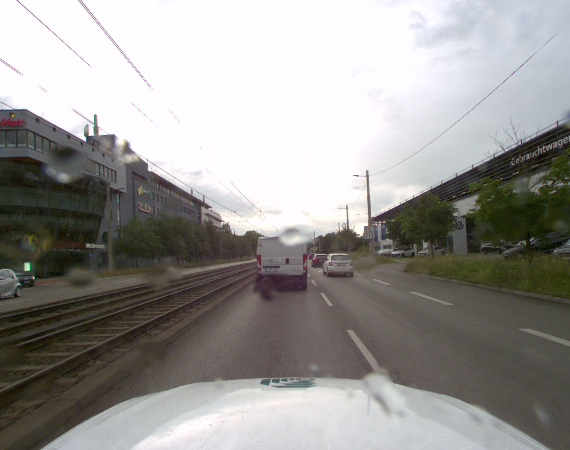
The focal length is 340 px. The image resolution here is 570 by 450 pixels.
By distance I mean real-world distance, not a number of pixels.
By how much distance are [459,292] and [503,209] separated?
11.1 feet

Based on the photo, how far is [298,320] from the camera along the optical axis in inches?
293

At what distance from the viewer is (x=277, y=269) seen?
1258cm

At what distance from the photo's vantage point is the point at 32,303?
42.0 ft

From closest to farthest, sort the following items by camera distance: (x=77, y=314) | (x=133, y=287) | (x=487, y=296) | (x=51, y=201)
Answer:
(x=77, y=314)
(x=487, y=296)
(x=133, y=287)
(x=51, y=201)

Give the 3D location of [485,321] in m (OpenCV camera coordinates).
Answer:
(4.28, 2.04, 7.04)

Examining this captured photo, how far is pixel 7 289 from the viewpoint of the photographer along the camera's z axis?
647 inches

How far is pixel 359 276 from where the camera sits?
786 inches

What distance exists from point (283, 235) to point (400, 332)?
6963mm

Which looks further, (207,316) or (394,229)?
(394,229)

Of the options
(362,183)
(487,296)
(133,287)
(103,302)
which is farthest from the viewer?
(362,183)

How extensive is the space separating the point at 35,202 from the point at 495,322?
5544cm

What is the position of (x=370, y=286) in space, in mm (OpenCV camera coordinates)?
(3694, 2653, 14455)

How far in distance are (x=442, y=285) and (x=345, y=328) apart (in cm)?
989

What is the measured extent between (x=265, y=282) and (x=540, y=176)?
1132 cm

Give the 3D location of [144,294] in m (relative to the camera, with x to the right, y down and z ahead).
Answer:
(-5.83, 2.87, 13.72)

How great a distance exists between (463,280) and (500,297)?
4.90 meters

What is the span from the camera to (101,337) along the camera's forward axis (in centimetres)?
648

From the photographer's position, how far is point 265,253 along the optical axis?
12703 mm

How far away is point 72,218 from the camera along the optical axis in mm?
50364

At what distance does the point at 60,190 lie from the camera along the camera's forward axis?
48217mm

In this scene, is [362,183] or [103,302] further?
[362,183]
